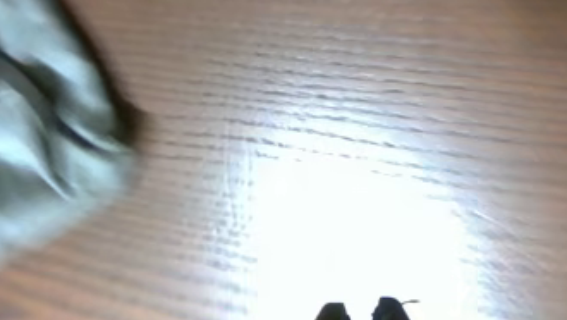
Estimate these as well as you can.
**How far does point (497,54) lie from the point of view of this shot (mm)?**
157

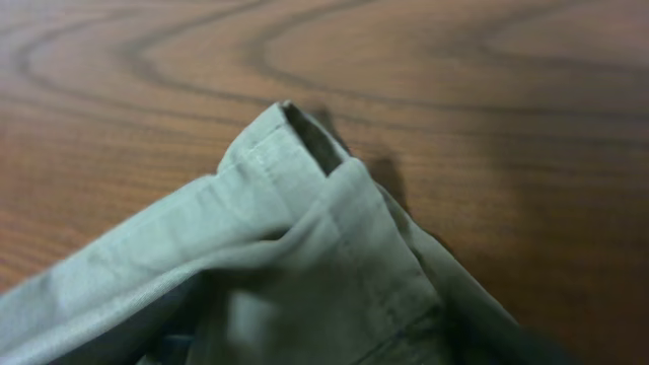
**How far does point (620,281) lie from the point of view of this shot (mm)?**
94

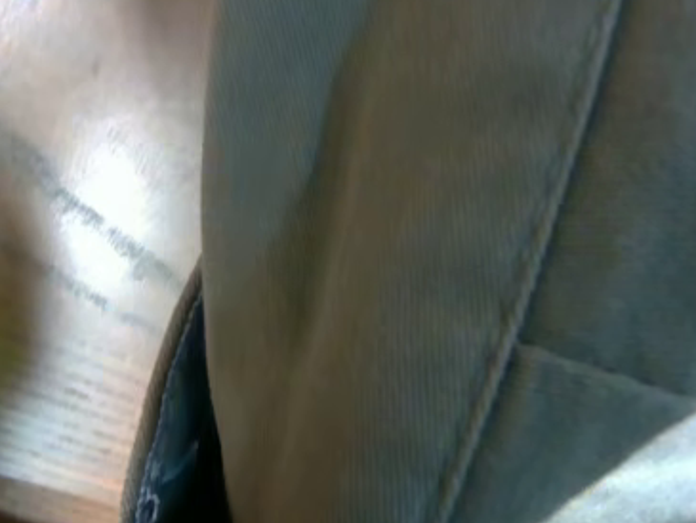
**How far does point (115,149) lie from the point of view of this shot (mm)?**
109

